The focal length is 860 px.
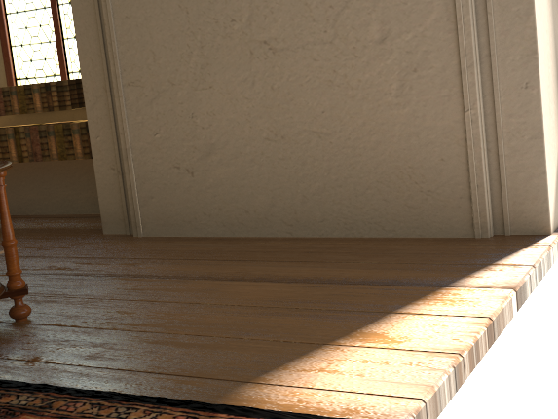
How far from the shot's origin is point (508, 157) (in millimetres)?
6050

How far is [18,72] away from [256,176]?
12.2 ft

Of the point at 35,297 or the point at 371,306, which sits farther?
the point at 35,297

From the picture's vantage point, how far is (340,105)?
21.3ft

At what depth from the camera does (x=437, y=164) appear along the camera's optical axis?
20.4 ft

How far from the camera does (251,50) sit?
6748 millimetres

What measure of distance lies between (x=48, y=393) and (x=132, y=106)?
12.5ft

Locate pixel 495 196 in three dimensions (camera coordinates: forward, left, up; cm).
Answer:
(616, -154, 9)

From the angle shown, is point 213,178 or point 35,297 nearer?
point 35,297

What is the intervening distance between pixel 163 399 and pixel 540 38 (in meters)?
3.70

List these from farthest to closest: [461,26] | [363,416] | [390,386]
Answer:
[461,26]
[390,386]
[363,416]

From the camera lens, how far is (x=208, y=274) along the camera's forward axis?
19.8 ft

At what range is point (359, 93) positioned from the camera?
6.39 m

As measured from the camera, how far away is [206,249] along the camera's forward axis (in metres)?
6.82

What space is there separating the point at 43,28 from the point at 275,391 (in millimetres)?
6327

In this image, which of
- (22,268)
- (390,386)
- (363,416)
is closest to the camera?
(363,416)

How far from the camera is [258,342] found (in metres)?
4.48

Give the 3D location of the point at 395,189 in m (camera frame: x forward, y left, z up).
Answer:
(6.41, -0.87, 0.15)

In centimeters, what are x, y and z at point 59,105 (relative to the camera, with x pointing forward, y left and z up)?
(827, 210, 100)

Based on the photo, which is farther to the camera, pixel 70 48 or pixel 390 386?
pixel 70 48

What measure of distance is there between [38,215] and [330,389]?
21.3 feet

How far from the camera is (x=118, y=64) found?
7.38 m

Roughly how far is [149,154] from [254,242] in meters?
1.30
